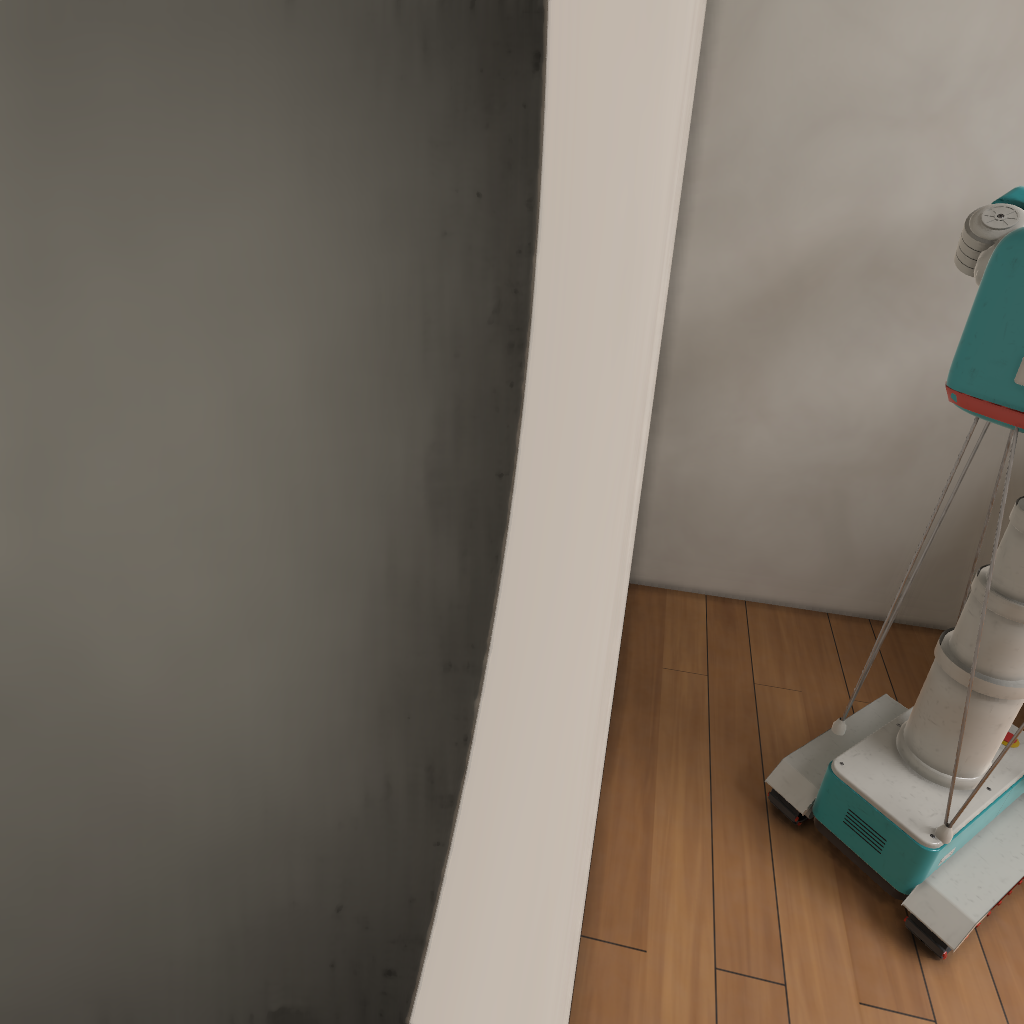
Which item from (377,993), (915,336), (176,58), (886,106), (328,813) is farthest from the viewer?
(915,336)

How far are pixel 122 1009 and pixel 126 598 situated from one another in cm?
6.2

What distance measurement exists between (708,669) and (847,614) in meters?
0.58

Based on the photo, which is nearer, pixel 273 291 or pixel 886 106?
pixel 273 291

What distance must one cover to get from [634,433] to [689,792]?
171.1cm

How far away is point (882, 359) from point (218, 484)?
2093 mm

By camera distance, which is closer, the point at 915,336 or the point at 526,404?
the point at 526,404

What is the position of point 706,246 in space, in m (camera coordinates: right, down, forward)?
(0.513, -0.700, 1.835)

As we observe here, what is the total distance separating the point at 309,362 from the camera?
130 millimetres

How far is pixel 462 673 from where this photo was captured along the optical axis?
29.3 centimetres

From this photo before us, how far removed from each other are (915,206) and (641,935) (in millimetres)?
1767

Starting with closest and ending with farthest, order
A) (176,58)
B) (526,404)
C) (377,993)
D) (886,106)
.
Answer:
(526,404) < (176,58) < (377,993) < (886,106)

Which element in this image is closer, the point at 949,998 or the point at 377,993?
the point at 377,993

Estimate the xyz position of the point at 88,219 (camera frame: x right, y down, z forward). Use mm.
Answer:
(-47, -32, 77)

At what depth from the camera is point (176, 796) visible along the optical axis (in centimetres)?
10.7

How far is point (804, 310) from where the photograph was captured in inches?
73.15

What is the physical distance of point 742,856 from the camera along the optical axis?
1536 millimetres

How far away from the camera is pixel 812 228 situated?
176.0 centimetres

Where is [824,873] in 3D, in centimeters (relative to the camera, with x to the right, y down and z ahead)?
(67.7, 78.3, 150.7)

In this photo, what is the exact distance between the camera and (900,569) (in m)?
2.16

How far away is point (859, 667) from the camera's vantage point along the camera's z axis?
2.07m

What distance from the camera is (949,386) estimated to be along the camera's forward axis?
1.18m

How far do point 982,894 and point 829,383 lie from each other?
1246 mm
